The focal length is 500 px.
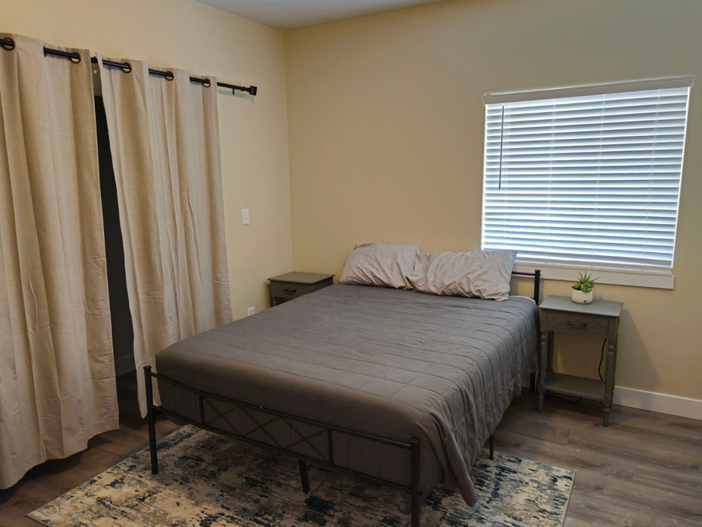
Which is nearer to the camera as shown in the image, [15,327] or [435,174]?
[15,327]

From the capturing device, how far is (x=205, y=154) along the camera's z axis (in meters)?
3.40

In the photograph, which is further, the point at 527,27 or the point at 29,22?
the point at 527,27

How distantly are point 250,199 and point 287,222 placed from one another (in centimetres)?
54

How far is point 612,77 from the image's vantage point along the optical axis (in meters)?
3.05

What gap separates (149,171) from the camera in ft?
9.64

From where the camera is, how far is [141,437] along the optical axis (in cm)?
296

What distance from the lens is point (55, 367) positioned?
2545mm

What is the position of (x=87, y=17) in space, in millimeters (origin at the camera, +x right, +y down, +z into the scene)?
(-1425, -1328, 2691)

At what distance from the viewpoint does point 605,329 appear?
9.64 ft

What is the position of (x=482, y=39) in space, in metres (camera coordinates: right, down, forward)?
(0.88, -1.51, 3.38)

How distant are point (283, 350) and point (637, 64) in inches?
104

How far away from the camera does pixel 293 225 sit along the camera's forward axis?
441 centimetres

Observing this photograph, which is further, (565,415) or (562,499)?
(565,415)

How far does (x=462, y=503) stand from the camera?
2.31 metres

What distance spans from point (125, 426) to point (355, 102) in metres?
2.82

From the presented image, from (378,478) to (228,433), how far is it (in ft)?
2.62

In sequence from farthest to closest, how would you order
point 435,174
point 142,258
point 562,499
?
point 435,174
point 142,258
point 562,499

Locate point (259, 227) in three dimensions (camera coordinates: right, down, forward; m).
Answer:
(-0.74, -0.29, 4.04)

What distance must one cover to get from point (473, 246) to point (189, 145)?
2071mm

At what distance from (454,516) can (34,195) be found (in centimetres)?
247

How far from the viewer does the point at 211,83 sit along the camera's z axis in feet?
11.0

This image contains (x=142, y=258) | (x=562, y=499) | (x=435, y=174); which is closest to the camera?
(x=562, y=499)
